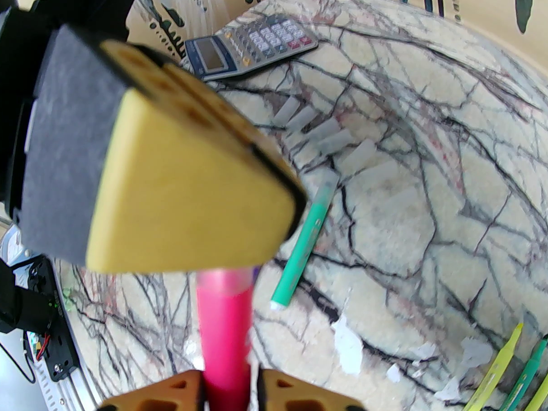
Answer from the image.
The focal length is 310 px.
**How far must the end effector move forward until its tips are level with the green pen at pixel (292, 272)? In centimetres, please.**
13.5

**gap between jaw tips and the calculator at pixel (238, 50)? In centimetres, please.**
41.2

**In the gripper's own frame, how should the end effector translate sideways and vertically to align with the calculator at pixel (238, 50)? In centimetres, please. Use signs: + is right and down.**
(0.6, -10.6)

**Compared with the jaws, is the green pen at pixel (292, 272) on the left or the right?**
right

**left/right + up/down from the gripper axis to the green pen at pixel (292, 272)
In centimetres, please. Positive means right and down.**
(4.7, 7.3)

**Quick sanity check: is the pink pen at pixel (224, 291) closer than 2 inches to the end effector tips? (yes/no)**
Yes

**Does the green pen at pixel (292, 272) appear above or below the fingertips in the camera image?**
Above

